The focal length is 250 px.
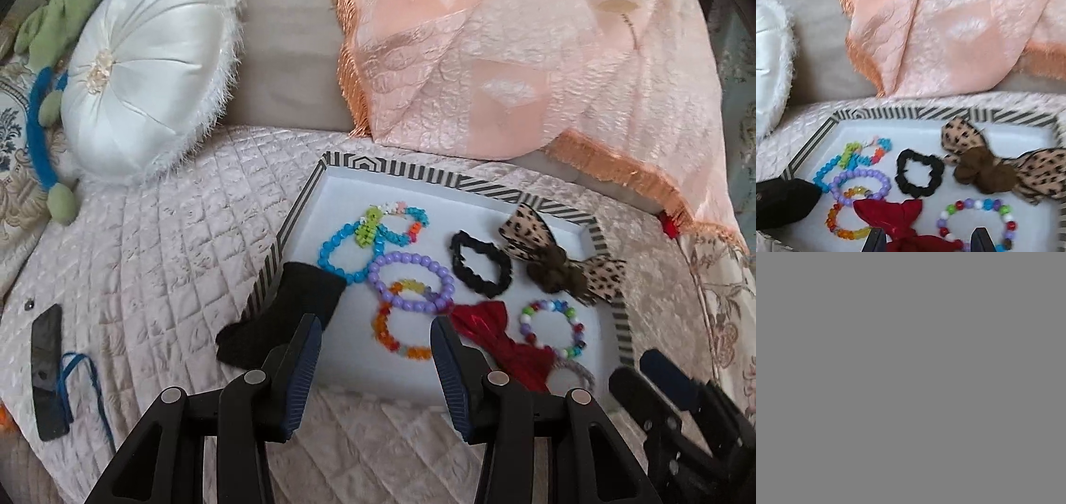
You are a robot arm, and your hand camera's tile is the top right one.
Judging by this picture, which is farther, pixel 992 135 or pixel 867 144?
pixel 867 144

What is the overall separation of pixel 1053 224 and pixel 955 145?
0.131 m

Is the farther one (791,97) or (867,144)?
(791,97)

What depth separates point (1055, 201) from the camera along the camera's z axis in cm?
19.3

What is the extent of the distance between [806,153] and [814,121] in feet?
0.569

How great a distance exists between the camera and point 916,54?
0.422 m

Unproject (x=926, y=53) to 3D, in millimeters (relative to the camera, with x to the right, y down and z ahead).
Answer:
(25, -125, 413)

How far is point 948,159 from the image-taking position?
268 millimetres

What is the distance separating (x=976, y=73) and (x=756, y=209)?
1.167 feet

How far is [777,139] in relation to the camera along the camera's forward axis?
47.4 centimetres

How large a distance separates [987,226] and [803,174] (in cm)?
25.9

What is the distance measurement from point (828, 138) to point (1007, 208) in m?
0.284

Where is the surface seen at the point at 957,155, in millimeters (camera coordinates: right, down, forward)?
(51, 33, 267)

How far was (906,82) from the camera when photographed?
0.455m

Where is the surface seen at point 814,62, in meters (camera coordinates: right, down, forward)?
(-0.229, -0.160, 0.552)

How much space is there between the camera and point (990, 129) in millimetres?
301

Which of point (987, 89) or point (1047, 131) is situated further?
point (987, 89)

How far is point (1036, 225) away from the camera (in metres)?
0.186

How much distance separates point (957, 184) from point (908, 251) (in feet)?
0.303

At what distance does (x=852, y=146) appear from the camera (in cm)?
33.4

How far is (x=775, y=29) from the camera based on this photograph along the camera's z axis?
18.03 inches

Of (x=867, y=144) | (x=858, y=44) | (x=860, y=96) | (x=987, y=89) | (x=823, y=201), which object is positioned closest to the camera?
(x=823, y=201)

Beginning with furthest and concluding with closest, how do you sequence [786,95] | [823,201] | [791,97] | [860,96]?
1. [791,97]
2. [860,96]
3. [786,95]
4. [823,201]
